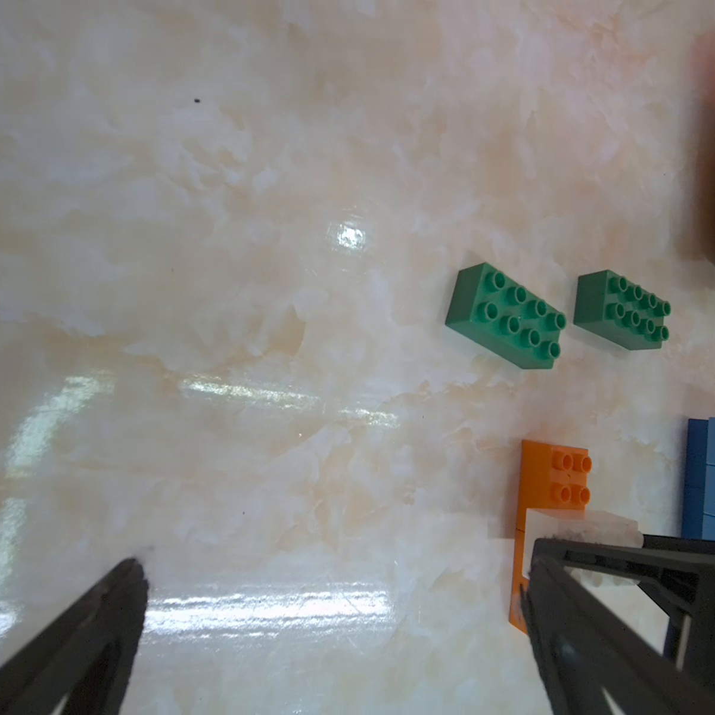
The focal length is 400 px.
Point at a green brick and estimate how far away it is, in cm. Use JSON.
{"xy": [499, 314], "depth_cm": 20.3}
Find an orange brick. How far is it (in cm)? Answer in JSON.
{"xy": [555, 468], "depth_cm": 22.2}
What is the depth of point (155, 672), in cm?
15.1
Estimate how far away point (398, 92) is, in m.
0.212
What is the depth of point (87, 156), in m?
0.150
